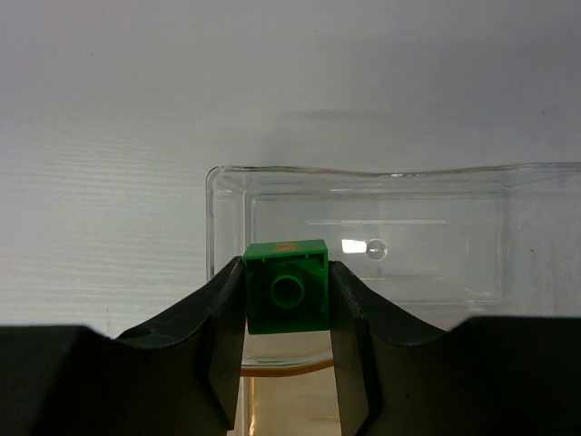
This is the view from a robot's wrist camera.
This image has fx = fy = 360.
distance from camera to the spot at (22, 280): 21 cm
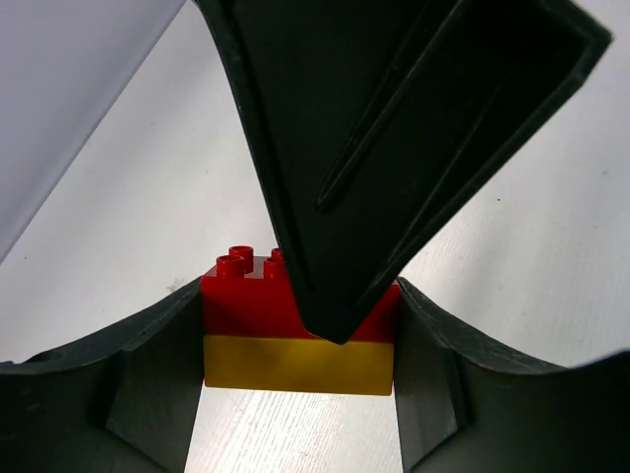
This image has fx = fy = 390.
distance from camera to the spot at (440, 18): 6 cm
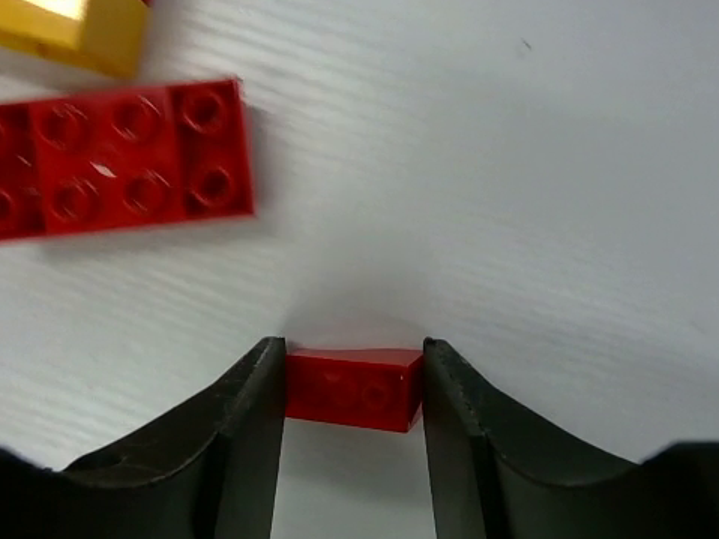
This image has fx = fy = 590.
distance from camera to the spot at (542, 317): 15 cm
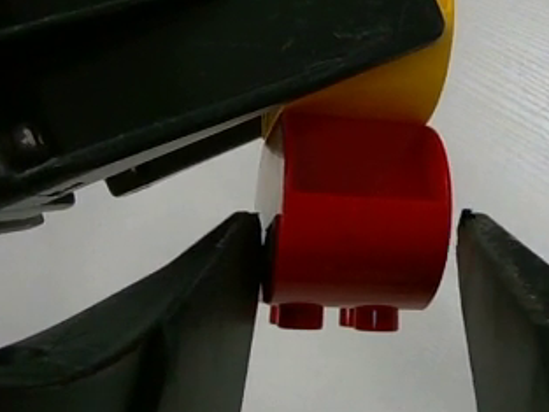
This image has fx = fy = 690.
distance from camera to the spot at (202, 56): 12 cm
